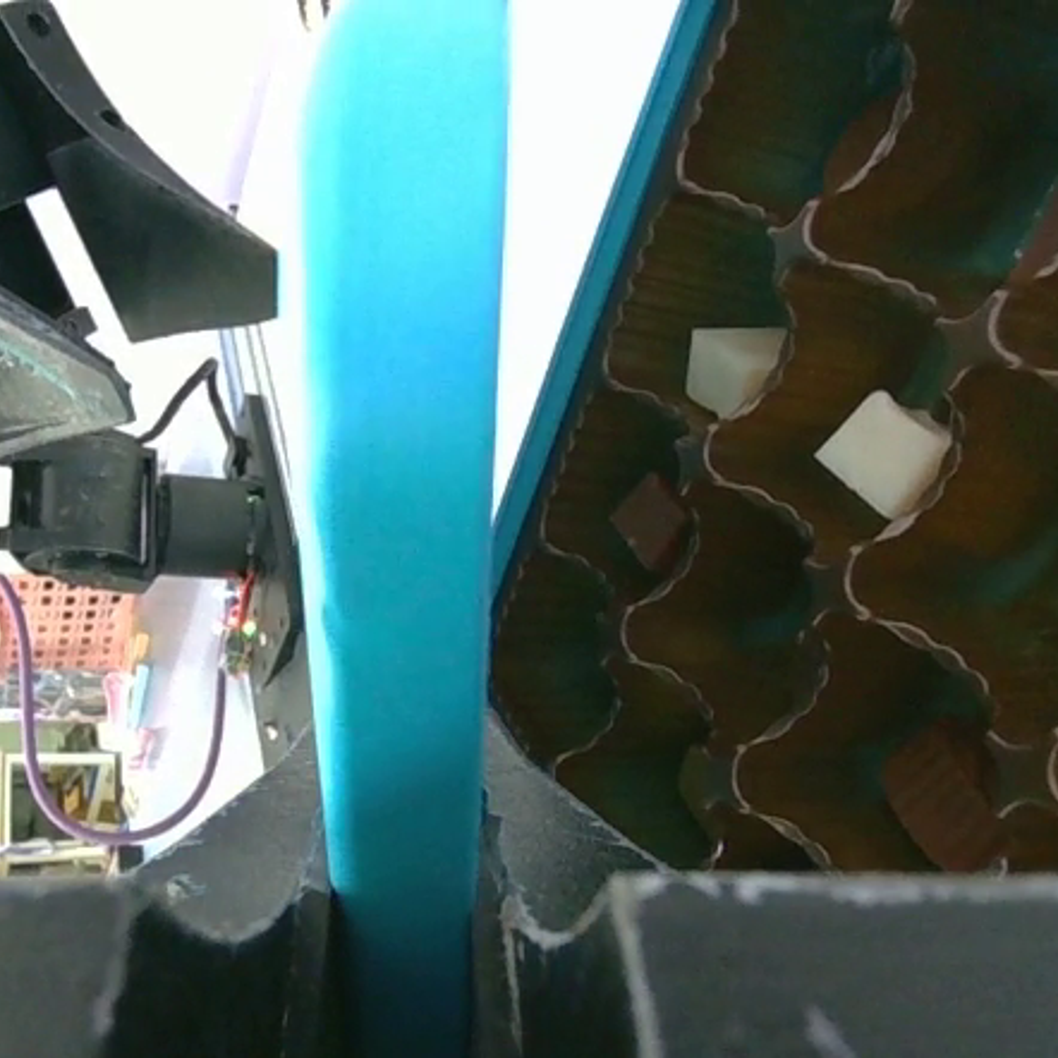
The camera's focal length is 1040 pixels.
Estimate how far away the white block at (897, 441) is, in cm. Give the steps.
Real size ~ 1.7 cm
Edge pixels: (854, 492), (921, 414)
Size in pixels = sqrt((921 - 854)**2 + (492 - 414)**2) = 103 px
Distance from the camera = focal length * real size / size in pixels = 1040 * 1.7 / 103 = 17.2 cm
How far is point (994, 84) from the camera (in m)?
0.161
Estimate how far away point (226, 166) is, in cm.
78.6
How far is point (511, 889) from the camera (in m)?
0.076
